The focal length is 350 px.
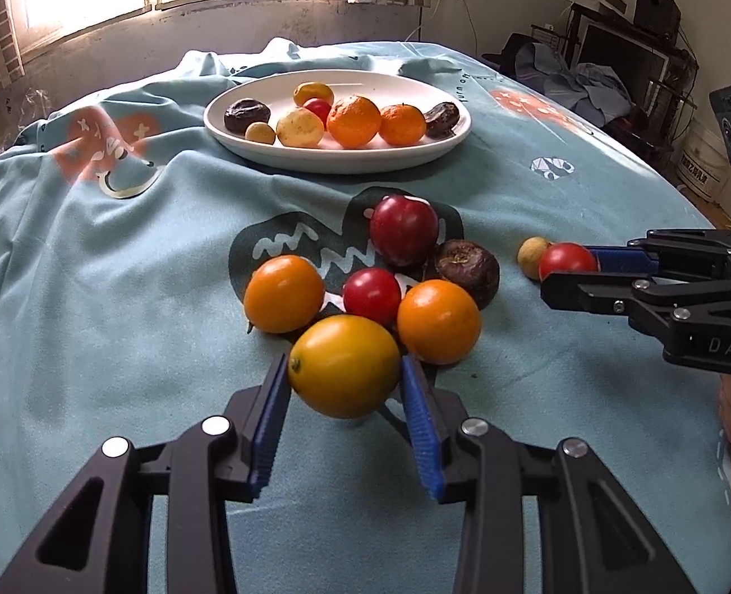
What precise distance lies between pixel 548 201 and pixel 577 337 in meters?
0.135

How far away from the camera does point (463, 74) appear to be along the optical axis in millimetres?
437

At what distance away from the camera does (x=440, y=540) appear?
4.23 inches

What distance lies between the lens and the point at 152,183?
0.245 m

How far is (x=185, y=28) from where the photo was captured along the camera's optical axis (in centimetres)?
68.9

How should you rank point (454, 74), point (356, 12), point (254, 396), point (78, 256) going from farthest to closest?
point (356, 12)
point (454, 74)
point (78, 256)
point (254, 396)

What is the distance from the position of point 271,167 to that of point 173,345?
0.149 meters

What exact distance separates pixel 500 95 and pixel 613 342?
1.338ft

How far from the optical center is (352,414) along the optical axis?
4.42 inches

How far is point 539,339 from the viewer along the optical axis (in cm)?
17.2

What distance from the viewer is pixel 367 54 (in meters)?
0.524

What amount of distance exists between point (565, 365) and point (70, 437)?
253 millimetres

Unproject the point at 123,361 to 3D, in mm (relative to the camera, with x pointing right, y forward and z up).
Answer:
(-120, 139, -35)

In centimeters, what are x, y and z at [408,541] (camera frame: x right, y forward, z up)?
(1.8, 10.7, -9.4)

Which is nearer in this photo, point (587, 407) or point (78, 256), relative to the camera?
point (587, 407)

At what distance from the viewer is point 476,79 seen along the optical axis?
1.468 ft

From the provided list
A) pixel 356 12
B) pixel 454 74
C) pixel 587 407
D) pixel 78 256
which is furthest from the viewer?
pixel 356 12

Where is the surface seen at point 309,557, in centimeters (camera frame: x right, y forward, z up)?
(-1.9, 10.0, -9.8)

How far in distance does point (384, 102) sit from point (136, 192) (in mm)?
288

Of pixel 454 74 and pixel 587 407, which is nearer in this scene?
pixel 587 407

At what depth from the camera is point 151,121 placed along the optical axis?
0.893 feet

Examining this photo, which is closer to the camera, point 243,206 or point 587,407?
point 587,407

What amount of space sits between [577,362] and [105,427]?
24.1 cm
